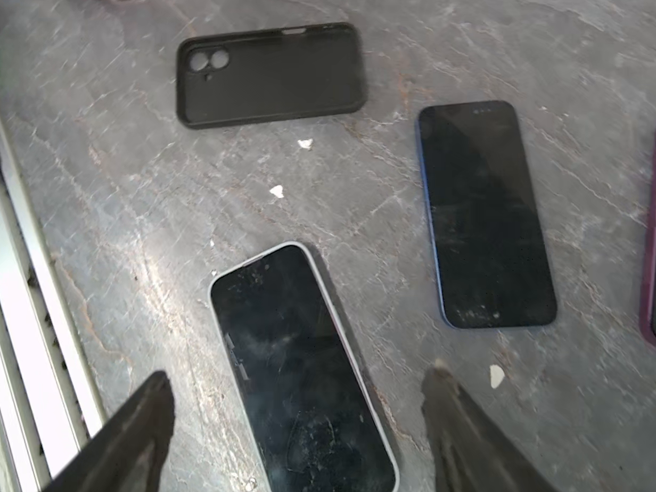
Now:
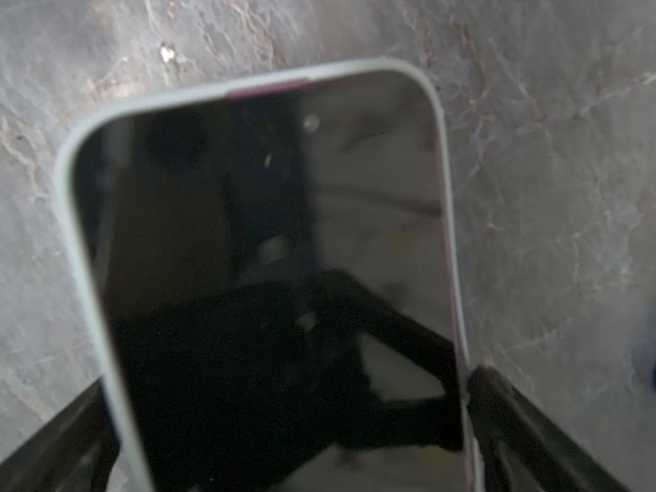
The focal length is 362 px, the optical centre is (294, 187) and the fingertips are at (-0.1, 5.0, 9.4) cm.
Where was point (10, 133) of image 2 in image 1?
[169, 320]
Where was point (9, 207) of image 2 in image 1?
[172, 349]
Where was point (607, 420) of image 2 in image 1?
[435, 347]
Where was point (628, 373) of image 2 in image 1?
[431, 322]
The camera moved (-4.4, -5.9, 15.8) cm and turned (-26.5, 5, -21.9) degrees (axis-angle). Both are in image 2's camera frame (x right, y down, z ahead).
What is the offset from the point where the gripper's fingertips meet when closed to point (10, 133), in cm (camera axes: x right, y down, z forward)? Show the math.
Same point in image 1: (169, 320)
Lens distortion: small
With the camera's turn undone = (169, 320) rotated by (26.5, -5, 21.9) degrees = (127, 90)
Shift in x = 127 - 10 = 117 px
Pixels from centre = 127 - 294 = -167 px
Depth = (focal length · move right - pixels from centre · move ahead) / shift = (362 · (-4.4) - (-167) · 15.8) / 117 = (-1592.8 - (-2638.6)) / 117 = 1045.8 / 117 = 8.9 cm
Right of the camera = (x - centre x) · depth / focal length = (10 - 294) · 8.9 / 362 = -7.0 cm
Down from the camera = (y - centre y) · depth / focal length = (133 - 187) · 8.9 / 362 = -1.3 cm
Offset = (right, down, depth) - fingertips = (-7.0, -1.3, 8.9) - (-0.1, 5.0, 9.4) = (-6.9, -6.3, -0.5) cm
Between the fingers? no
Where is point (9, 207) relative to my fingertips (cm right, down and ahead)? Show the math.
Same point in image 1: (172, 349)
Lens distortion: small
With the camera's turn undone = (172, 349) rotated by (26.5, -5, 21.9) degrees = (125, 118)
Shift in x = 125 - 9 = 116 px
Pixels from centre = 125 - 294 = -169 px
Depth = (focal length · move right - pixels from centre · move ahead) / shift = (362 · (-4.4) - (-169) · 15.8) / 116 = (-1592.8 - (-2670.2)) / 116 = 1077.4 / 116 = 9.3 cm
Right of the camera = (x - centre x) · depth / focal length = (9 - 294) · 9.3 / 362 = -7.3 cm
Down from the camera = (y - centre y) · depth / focal length = (207 - 187) · 9.3 / 362 = 0.5 cm
Offset = (right, down, depth) - fingertips = (-7.3, 0.5, 9.3) - (-0.1, 5.0, 9.4) = (-7.2, -4.5, -0.1) cm
Between the fingers? no
